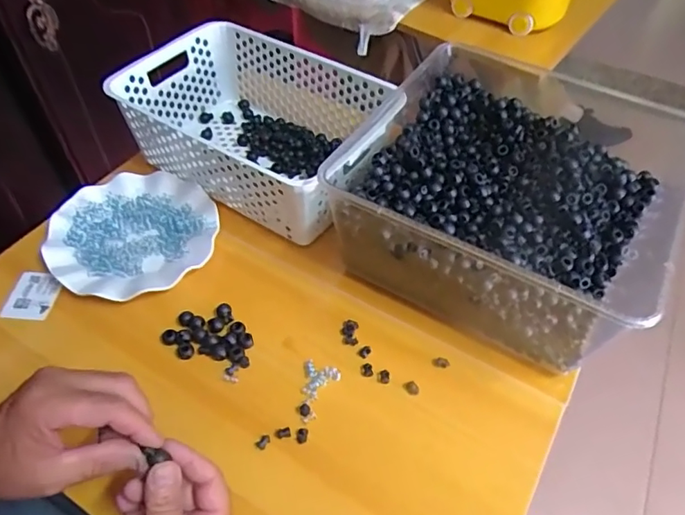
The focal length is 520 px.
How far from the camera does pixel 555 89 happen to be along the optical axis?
1354mm

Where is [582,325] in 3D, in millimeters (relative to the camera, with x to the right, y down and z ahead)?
(236, 67, 513)

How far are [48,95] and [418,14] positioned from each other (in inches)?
25.66

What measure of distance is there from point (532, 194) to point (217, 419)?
1.281 ft

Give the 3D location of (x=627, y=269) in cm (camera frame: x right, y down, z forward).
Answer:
(29.2, 1.2, 53.4)

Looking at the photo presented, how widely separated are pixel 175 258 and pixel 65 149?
495 millimetres

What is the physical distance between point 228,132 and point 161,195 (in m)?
0.152

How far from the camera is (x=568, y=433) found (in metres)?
1.000

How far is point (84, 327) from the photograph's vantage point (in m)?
0.542

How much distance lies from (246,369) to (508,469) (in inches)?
9.97

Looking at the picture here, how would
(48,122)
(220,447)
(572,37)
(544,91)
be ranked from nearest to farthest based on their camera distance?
(220,447) < (48,122) < (572,37) < (544,91)

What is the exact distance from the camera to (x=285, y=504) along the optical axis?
0.428m

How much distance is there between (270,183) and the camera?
1.745ft

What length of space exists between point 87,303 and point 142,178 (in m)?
0.176

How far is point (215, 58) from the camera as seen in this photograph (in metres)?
0.718

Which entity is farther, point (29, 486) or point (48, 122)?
point (48, 122)

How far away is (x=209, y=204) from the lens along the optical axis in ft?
2.014

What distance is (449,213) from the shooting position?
0.546 meters

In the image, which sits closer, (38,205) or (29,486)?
(29,486)

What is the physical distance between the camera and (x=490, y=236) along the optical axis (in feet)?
1.754

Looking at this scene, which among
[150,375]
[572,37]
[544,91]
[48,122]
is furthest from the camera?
[544,91]

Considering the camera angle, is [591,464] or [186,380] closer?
[186,380]

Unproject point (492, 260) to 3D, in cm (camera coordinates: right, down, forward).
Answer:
(11.9, 0.3, 41.2)
